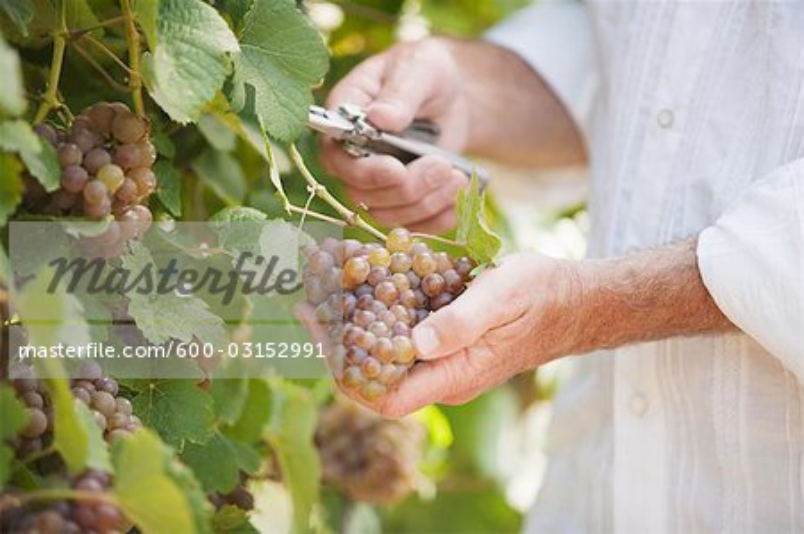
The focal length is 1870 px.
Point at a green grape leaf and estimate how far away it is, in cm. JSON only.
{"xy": [170, 311], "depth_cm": 123.2}
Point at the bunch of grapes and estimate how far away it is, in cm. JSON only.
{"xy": [379, 302], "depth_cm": 126.2}
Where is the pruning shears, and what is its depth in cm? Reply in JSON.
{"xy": [386, 141], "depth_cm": 150.9}
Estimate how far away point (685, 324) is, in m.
1.426
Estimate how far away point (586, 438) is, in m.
1.716
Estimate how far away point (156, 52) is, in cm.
117.3
